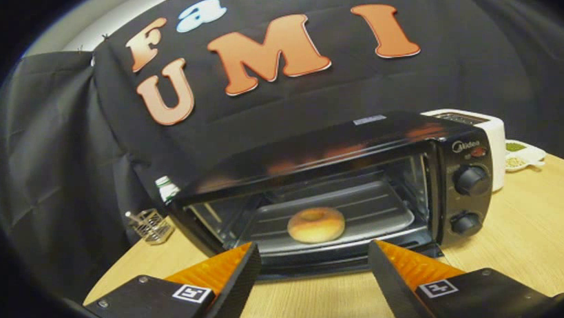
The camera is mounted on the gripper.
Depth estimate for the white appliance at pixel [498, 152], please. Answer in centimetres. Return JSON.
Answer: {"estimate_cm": 24.0}
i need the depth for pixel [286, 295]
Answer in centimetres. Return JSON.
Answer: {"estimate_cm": 25.1}
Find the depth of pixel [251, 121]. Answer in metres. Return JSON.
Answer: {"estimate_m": 0.801}
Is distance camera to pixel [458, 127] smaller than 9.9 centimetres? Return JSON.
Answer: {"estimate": false}
